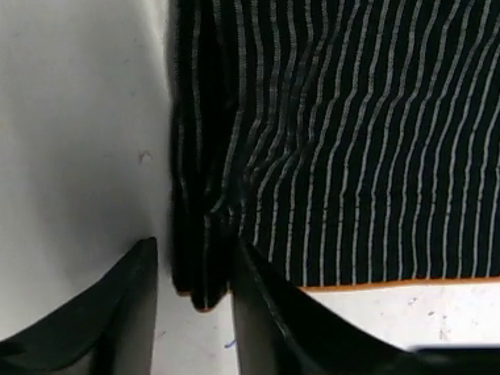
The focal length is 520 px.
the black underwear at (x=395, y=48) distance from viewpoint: 0.142 meters
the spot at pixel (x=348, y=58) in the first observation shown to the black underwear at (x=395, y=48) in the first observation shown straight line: 0.014 meters
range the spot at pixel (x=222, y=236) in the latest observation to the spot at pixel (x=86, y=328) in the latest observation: 0.077 meters
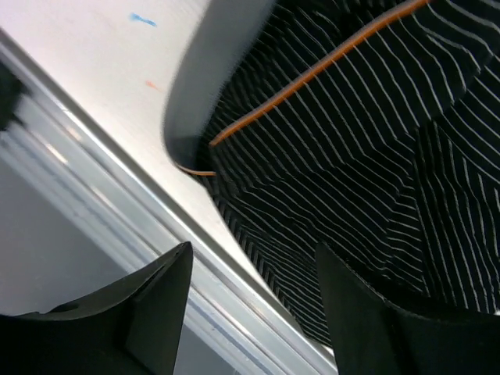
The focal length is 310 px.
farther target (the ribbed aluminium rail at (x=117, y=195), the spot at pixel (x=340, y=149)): The ribbed aluminium rail at (x=117, y=195)
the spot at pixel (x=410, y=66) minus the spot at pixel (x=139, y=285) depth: 0.035 meters
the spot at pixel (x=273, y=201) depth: 0.178 meters
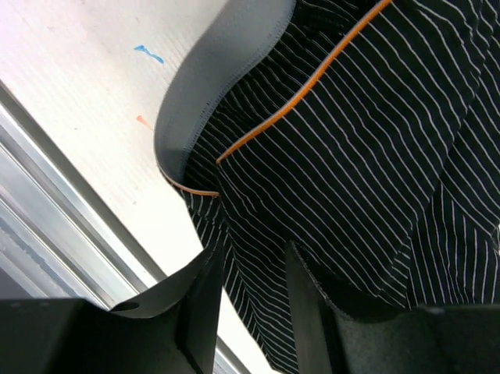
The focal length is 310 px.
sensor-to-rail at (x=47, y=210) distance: 0.199 meters
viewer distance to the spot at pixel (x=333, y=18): 0.141 meters
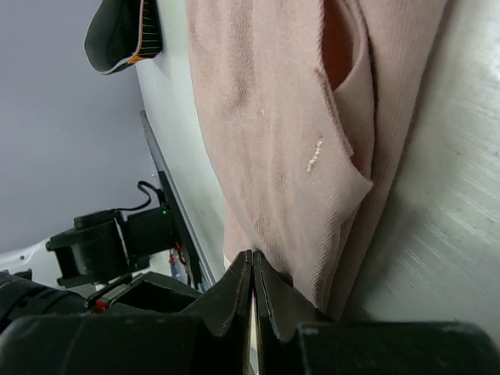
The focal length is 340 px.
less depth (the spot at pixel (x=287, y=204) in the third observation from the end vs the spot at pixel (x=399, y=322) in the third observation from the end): The spot at pixel (x=399, y=322) in the third observation from the end
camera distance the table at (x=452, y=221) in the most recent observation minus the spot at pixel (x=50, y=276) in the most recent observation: -0.360 meters
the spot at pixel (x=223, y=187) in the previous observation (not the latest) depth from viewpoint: 0.162 meters
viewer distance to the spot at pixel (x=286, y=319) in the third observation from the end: 0.254 meters
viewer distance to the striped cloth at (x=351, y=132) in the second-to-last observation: 0.153 meters
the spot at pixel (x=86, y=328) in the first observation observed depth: 0.080 meters
